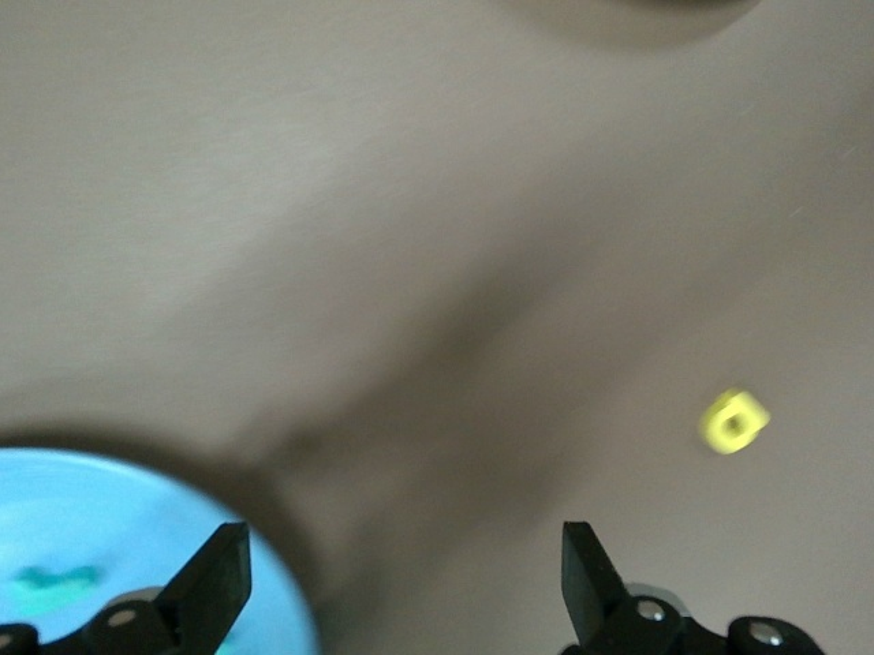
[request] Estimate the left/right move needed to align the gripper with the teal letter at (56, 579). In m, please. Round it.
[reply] 0.14 to the left
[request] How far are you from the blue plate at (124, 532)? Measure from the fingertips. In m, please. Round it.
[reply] 0.12
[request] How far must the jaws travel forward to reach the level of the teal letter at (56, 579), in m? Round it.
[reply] 0.03
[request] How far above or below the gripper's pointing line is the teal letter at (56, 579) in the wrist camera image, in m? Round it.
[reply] 0.04 down
